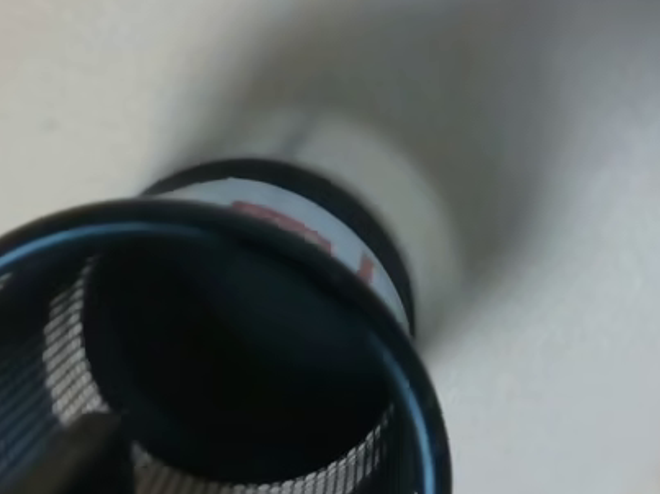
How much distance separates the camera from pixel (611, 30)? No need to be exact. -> 0.23 m
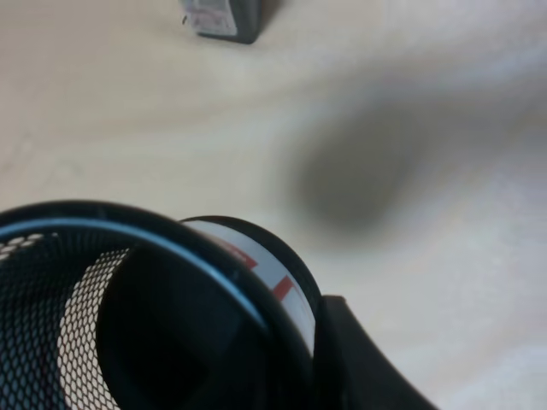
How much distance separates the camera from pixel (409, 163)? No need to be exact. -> 0.34 m
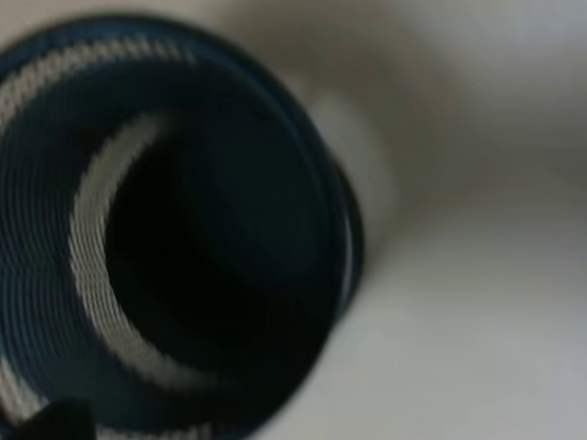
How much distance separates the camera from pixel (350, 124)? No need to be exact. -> 0.25 m
